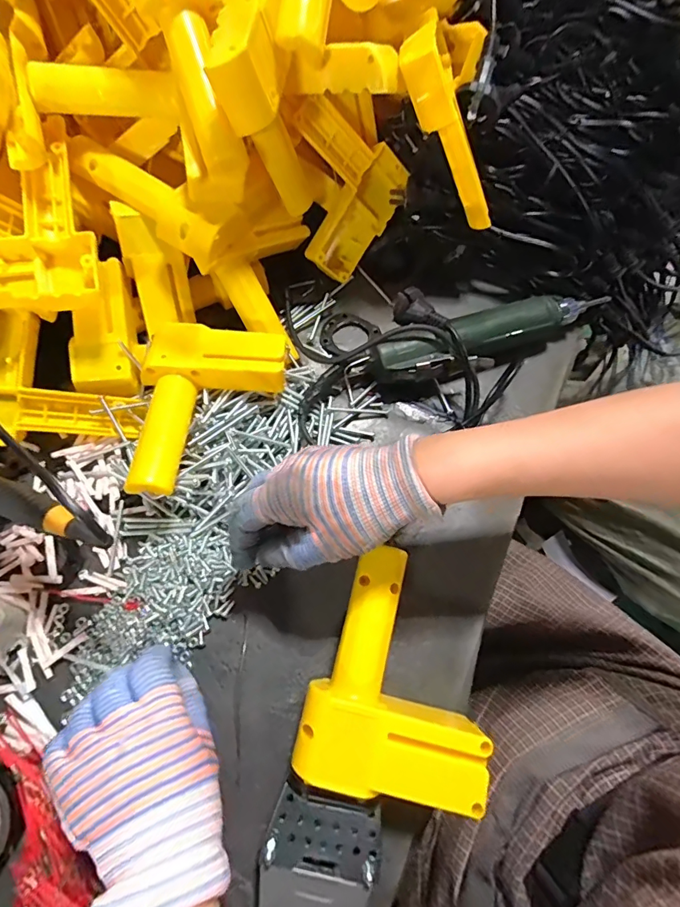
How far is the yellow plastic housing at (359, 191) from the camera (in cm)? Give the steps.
Edges: (327, 96), (341, 284)
True size across the line of sight ≈ 16.9 cm
Size in pixels = √((341 − 327)² + (284 − 96)²) = 189 px
Focal length ≈ 440 px
Depth = focal length × true size ÷ size in pixels = 440 × 16.9 ÷ 189 = 39.3 cm
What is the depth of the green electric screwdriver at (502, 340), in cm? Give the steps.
Edges: (375, 378), (608, 298)
True size across the line of sight ≈ 23.1 cm
Size in pixels = √((608 − 375)² + (378 − 298)²) = 246 px
Depth = focal length × true size ÷ size in pixels = 440 × 23.1 ÷ 246 = 41.3 cm
